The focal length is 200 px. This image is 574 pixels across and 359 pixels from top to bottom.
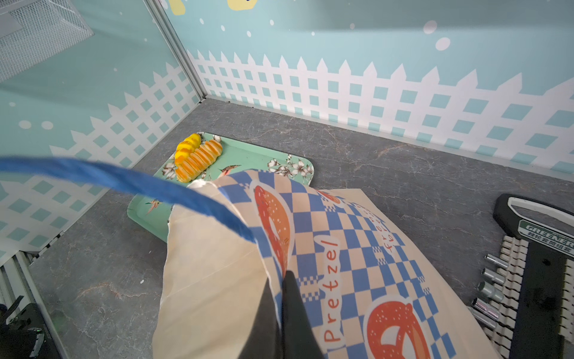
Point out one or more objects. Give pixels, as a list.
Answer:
- blue cord handle (124,179)

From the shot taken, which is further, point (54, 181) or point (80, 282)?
point (54, 181)

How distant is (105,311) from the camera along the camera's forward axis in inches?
16.35

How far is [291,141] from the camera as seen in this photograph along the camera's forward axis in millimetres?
581

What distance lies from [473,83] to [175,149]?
2.580 ft

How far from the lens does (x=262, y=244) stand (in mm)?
85

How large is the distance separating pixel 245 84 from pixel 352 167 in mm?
474

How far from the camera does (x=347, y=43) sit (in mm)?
446

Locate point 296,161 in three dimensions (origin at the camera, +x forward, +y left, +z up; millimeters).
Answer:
(524, -36, 25)

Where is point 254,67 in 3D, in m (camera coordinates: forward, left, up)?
(0.640, 0.087, 0.311)

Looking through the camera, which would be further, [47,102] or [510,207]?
[47,102]

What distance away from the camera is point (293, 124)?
0.62 m

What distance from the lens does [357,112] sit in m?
0.55

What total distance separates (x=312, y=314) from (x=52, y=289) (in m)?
0.70

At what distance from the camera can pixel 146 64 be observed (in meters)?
0.69

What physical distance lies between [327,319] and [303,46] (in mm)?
545

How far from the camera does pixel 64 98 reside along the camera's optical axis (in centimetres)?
55.7
